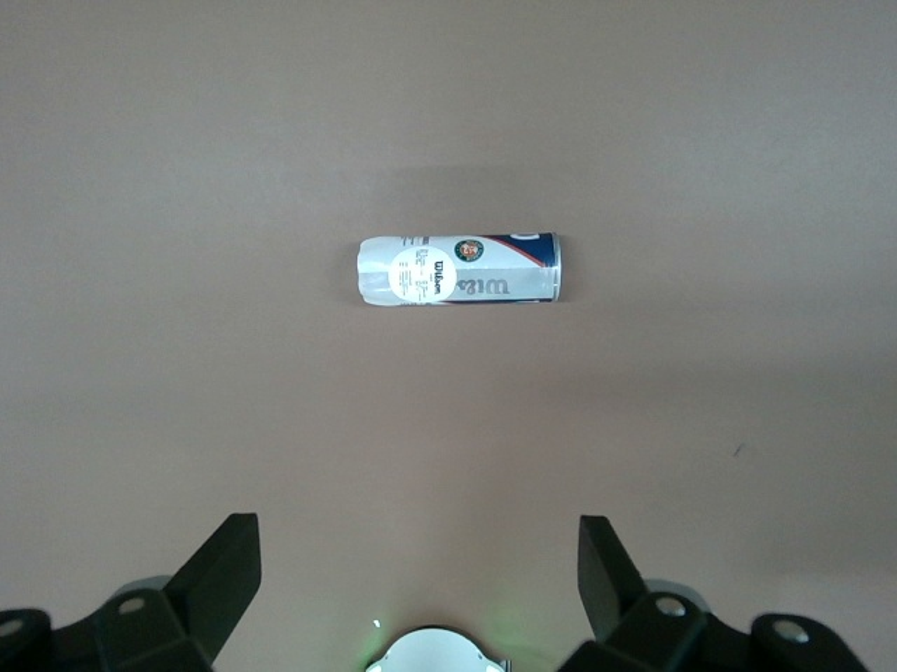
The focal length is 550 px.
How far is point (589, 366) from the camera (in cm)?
64.8
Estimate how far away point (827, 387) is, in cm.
65.0
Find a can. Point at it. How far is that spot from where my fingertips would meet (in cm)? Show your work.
Where the fingertips would meet: at (418, 547), depth ~ 16.4 cm
Can: at (512, 266), depth ~ 53.7 cm
Ahead = object depth - fingertip depth = 53.7 - 16.4 = 37.3 cm
Right of the fingertips ~ 6.9 cm
Down from the fingertips ~ -13.7 cm
Total distance = sqrt(ahead**2 + right**2 + down**2) = sqrt(37.3**2 + 6.9**2 + (-13.7)**2) = 40.3 cm
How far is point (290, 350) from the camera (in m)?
0.65
